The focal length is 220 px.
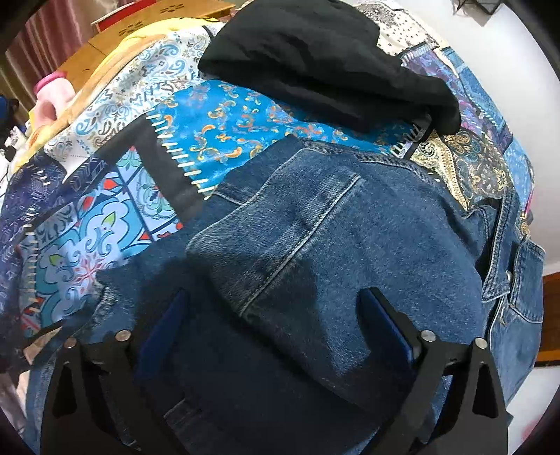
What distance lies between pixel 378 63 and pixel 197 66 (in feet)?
0.667

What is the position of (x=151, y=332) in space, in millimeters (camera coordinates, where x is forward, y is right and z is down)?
(66, -46, 38)

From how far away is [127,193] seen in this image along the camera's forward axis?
15.8 centimetres

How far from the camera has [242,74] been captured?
194mm

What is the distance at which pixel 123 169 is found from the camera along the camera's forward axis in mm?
162

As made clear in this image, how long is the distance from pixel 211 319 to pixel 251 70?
0.235 m

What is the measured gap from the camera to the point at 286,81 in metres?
0.188

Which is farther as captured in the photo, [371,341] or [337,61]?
[337,61]

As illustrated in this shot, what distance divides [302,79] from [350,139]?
0.082 metres

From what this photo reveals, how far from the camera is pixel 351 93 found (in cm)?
17.5

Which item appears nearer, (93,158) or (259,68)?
(93,158)

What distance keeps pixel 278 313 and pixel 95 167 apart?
0.215 m

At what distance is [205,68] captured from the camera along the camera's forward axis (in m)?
0.195

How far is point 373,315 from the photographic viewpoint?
0.086m

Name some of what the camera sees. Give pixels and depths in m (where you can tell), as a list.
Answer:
- blue denim jacket (367,224)
- patterned bedspread (105,217): 0.146 m

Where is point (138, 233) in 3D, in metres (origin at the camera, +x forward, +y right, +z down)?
(0.148, -0.107, 0.001)

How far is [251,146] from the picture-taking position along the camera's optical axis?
7.13 inches
